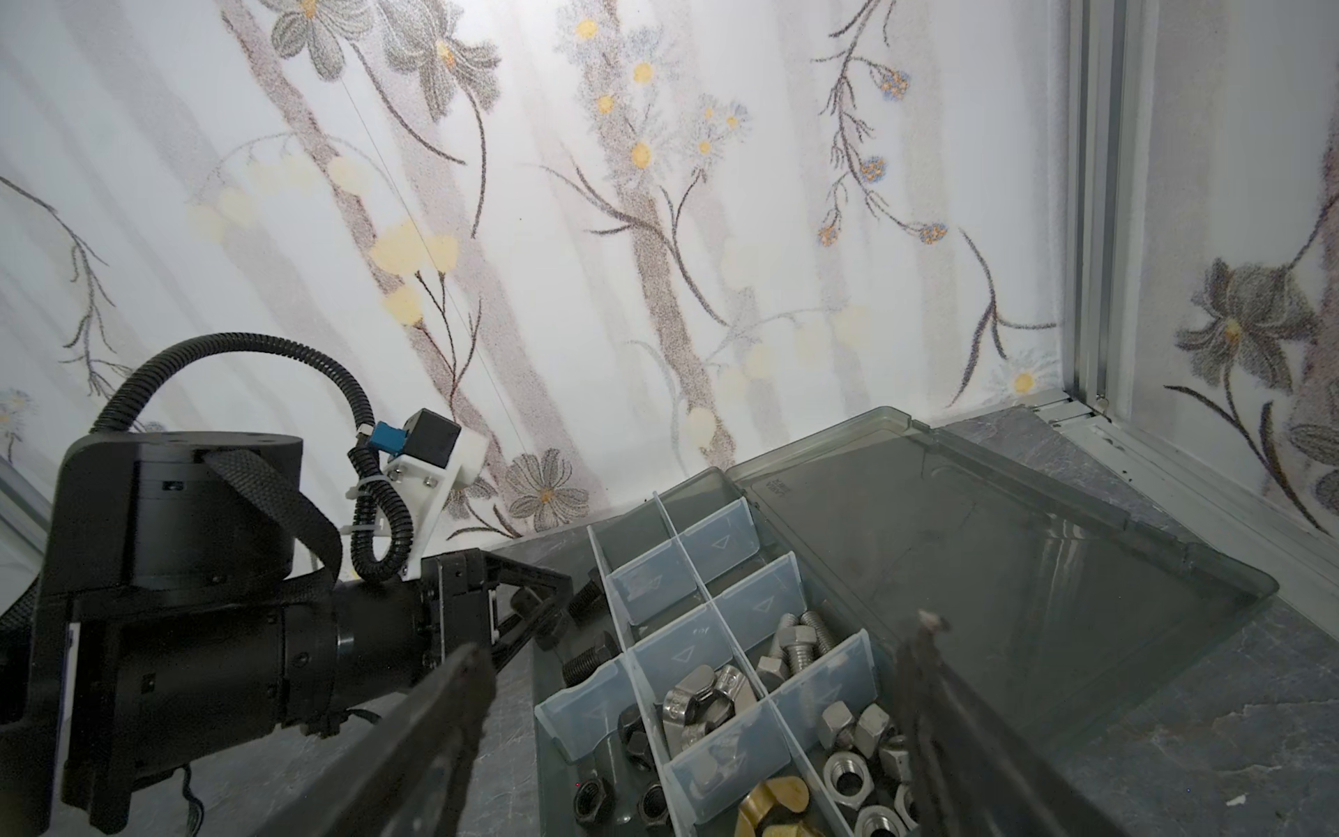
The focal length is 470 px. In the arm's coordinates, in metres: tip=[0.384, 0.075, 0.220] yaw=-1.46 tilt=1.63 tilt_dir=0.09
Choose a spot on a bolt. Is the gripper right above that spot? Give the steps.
Bolt: pixel (811, 617)
Where the gripper would land: below the picture
Gap right in the picture ≈ 0.026 m
Gap up in the picture ≈ 0.174 m
Picture right, in the arm's axes = (cos(yaw), sin(yaw)) = (cos(-1.46), sin(-1.46)) = (0.111, -0.994)
Picture up, in the arm's axes = (-sin(yaw), cos(yaw)) = (0.994, 0.111)
Move = gap right * picture right + gap up * picture up = 0.026 * (0.111, -0.994) + 0.174 * (0.994, 0.111) = (0.176, -0.007) m
Target = tip + move = (0.384, 0.075) + (0.176, -0.007) = (0.560, 0.068) m
Distance to move = sqrt(0.176^2 + (-0.007)^2) = 0.176 m
Lined up (within 0.02 m)? 0.176 >= 0.02, so no
